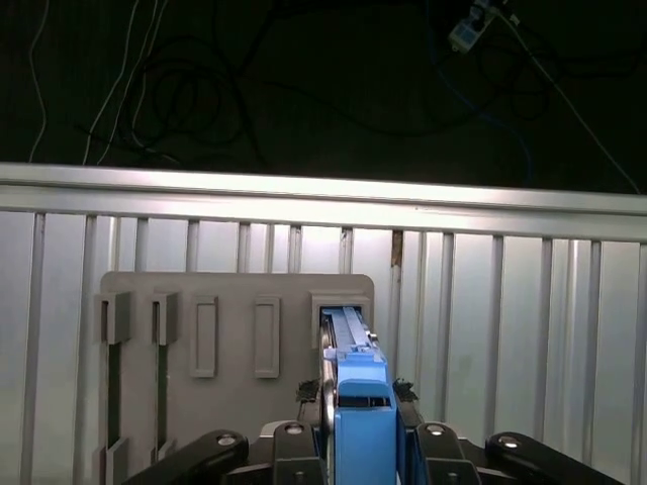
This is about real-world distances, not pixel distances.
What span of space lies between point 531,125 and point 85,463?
124.4 cm

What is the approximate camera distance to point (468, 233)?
0.314 metres

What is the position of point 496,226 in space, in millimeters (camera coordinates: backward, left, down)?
(-314, -137, -16)

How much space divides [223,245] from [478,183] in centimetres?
98.9

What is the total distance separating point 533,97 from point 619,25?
1.065ft

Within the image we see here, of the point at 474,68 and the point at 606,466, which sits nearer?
the point at 606,466

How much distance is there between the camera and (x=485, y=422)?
1.023 feet

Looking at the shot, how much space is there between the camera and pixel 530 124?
44.52 inches

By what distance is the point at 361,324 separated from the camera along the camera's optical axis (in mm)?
219

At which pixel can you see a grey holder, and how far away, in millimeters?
(234, 404), 299 millimeters

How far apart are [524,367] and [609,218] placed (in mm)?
136

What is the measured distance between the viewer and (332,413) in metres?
0.139

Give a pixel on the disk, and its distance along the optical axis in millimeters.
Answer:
[363,423], 131 millimeters

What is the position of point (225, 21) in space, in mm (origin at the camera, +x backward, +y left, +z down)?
(-1128, 277, -642)

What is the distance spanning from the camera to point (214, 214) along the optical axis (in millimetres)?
310

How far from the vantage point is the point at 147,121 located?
114.4cm

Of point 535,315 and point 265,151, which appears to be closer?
point 535,315

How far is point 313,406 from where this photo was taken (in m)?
0.138
